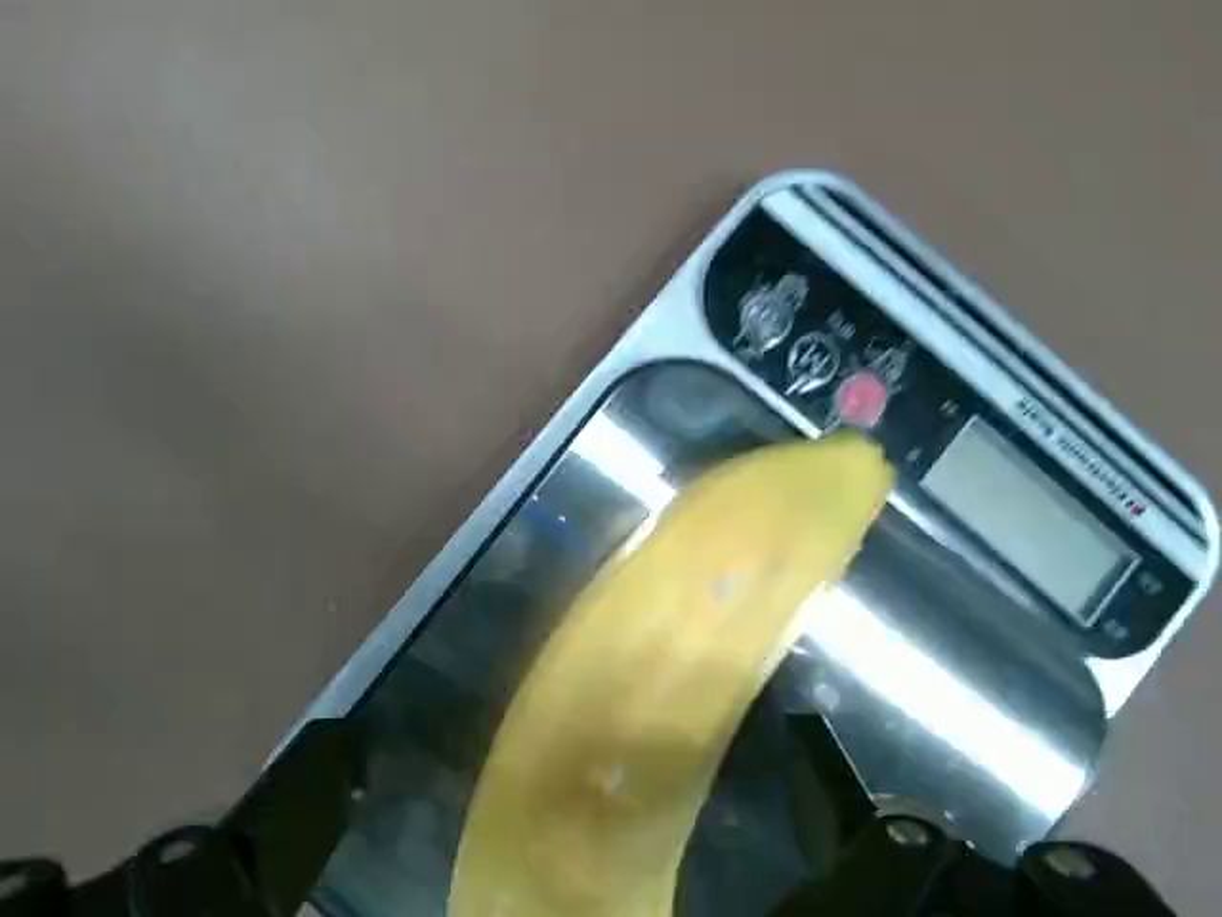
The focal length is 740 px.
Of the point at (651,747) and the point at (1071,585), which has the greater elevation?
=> the point at (651,747)
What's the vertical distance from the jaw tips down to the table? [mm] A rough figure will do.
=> roughly 38 mm
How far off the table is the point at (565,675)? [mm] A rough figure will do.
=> roughly 53 mm
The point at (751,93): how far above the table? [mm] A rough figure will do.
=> roughly 0 mm
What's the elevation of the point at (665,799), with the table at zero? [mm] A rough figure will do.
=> roughly 53 mm
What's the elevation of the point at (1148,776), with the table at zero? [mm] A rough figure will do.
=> roughly 0 mm
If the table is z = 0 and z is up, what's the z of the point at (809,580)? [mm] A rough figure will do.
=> roughly 53 mm
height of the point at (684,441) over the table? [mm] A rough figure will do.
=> roughly 26 mm
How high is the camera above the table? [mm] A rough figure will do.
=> roughly 196 mm
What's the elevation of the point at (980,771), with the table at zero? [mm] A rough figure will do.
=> roughly 31 mm
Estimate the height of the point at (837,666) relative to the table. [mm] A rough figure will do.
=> roughly 31 mm
